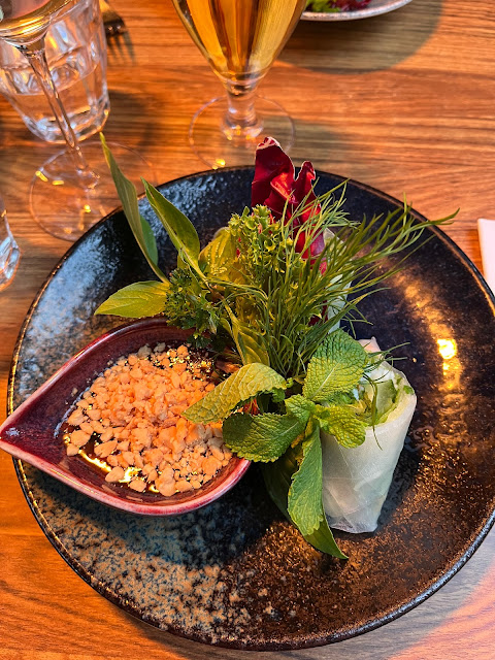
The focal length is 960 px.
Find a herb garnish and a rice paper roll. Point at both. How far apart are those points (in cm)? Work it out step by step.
Herb garnish: at (275, 319), depth ≈ 43.5 cm
Rice paper roll: at (370, 457), depth ≈ 43.4 cm
Gap across the image ≈ 7.6 cm
Depth gap = 43.5 - 43.4 = 0.1 cm
Straight-line distance = √(gap across the image² + depth gap²) = √(7.6² + 0.1²) = 7.6 cm
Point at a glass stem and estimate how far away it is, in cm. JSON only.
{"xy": [57, 106], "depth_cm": 53.6}
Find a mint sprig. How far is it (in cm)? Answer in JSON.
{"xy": [293, 427], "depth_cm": 42.2}
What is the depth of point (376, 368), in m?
0.45
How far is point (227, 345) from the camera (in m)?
0.47
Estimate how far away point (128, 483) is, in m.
0.44
